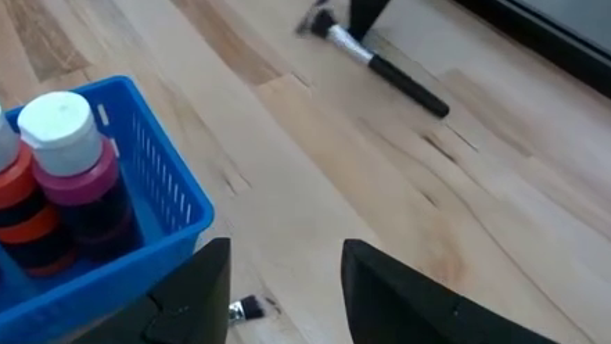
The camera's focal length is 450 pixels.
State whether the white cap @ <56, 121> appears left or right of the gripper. The white cap @ <56, 121> lies to the gripper's left.
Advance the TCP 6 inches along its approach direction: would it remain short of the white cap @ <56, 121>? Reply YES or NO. NO
